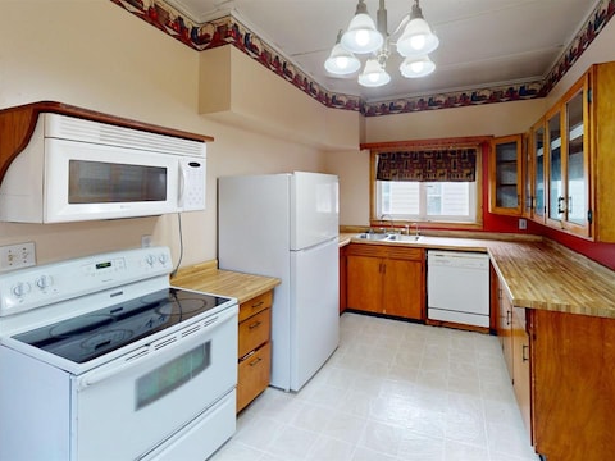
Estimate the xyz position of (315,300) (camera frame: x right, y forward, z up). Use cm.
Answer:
(9, 257, -56)

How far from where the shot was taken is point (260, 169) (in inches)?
121

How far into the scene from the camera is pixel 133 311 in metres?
1.74

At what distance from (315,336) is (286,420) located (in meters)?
0.65

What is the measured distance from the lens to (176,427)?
157 centimetres

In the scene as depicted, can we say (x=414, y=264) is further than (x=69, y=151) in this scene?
Yes

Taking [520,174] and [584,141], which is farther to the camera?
[520,174]

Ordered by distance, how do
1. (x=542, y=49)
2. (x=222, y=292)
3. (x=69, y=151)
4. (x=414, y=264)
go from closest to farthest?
1. (x=69, y=151)
2. (x=222, y=292)
3. (x=542, y=49)
4. (x=414, y=264)

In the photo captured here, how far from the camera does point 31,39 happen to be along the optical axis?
1625mm

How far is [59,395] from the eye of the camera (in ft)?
4.11

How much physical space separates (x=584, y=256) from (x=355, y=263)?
2192mm

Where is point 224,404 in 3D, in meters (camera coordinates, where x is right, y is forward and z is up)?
(-0.45, 1.86, -0.97)

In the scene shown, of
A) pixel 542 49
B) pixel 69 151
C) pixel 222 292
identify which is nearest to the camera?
pixel 69 151

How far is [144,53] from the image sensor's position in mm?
2085

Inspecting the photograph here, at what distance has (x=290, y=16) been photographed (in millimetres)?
2299

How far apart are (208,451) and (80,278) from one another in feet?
3.57

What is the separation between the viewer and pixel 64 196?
1373mm

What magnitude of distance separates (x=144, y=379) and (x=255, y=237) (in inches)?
48.8

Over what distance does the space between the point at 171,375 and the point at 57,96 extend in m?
1.44

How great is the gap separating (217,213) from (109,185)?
1.12 meters

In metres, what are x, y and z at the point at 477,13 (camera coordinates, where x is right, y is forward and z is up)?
(1.19, 2.08, 1.51)

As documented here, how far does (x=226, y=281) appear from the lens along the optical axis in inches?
92.3

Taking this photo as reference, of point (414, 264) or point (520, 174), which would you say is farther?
point (414, 264)
